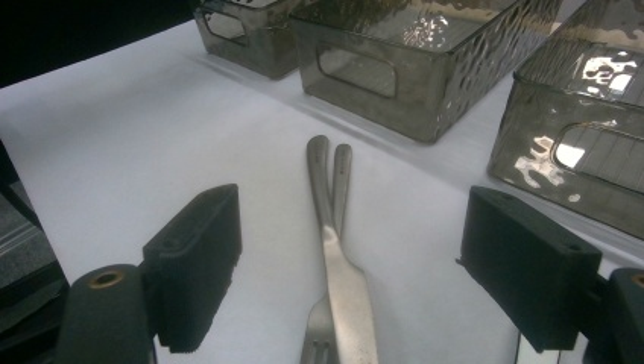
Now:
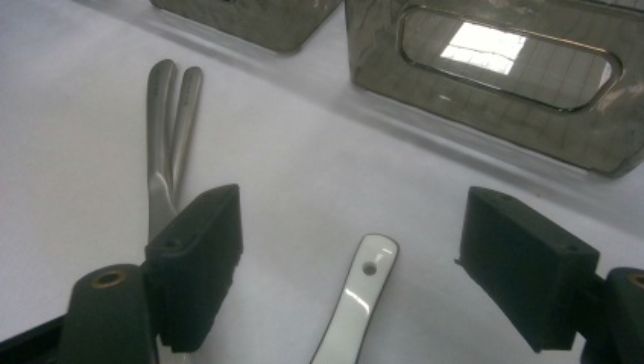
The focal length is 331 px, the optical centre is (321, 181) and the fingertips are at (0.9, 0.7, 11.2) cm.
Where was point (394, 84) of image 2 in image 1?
[534, 181]
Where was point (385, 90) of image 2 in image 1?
[523, 185]
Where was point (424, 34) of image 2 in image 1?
[580, 146]
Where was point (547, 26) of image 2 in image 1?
out of view
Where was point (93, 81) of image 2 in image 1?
[257, 144]
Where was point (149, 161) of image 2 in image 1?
[317, 216]
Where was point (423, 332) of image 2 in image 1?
out of view
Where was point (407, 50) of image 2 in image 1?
[558, 156]
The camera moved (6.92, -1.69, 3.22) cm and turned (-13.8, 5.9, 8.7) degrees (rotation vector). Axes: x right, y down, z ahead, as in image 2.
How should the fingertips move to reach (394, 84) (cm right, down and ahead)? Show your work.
Match in image 1: (534, 181)
Lens distortion: small
With the camera's turn undone = (534, 181) rotated by (13.8, -5.9, -8.7) degrees = (488, 73)
Disparity in x = 488 − 394 = 94 px
Pixels from centre = 488 − 321 = 167 px
Depth = (focal length × move right − pixels from centre × move ahead) ÷ disparity = (331 × 6.92 − 167 × 3.22) ÷ 94 = (2290.52 − 537.74) ÷ 94 = 1752.78 ÷ 94 = 18.6 cm
Right of the camera = (x − centre x) × depth ÷ focal length = (394 − 321) × 18.6 ÷ 331 = 4.1 cm
Down from the camera = (y − centre y) × depth ÷ focal length = (84 − 181) × 18.6 ÷ 331 = -5.5 cm
Offset = (right, down, depth) − fingertips = (4.1, -5.5, 18.6) − (0.9, 0.7, 11.2) = (3.2, -6.2, 7.4) cm
Between the fingers? no
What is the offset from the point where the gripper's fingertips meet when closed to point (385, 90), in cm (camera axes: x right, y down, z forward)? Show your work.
Match in image 1: (523, 185)
Lens distortion: small
With the camera's turn undone = (523, 185) rotated by (13.8, -5.9, -8.7) degrees = (478, 78)
Disparity in x = 478 − 385 = 93 px
Pixels from centre = 478 − 321 = 157 px
Depth = (focal length × move right − pixels from centre × move ahead) ÷ disparity = (331 × 6.92 − 157 × 3.22) ÷ 93 = (2290.52 − 505.54) ÷ 93 = 1784.98 ÷ 93 = 19.2 cm
Right of the camera = (x − centre x) × depth ÷ focal length = (385 − 321) × 19.2 ÷ 331 = 3.7 cm
Down from the camera = (y − centre y) × depth ÷ focal length = (90 − 181) × 19.2 ÷ 331 = -5.3 cm
Offset = (right, down, depth) − fingertips = (3.7, -5.3, 19.2) − (0.9, 0.7, 11.2) = (2.8, -6.0, 8.0) cm
Between the fingers? no
